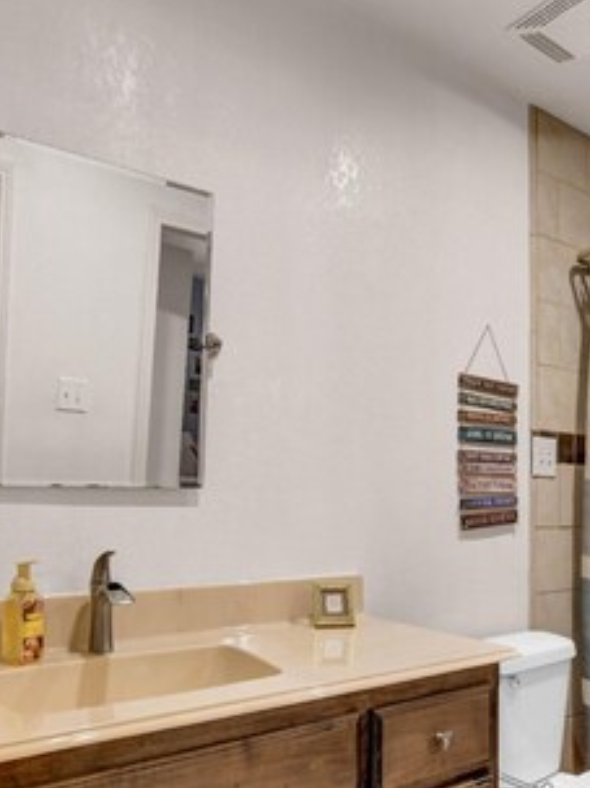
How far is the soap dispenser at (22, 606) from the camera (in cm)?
119.3
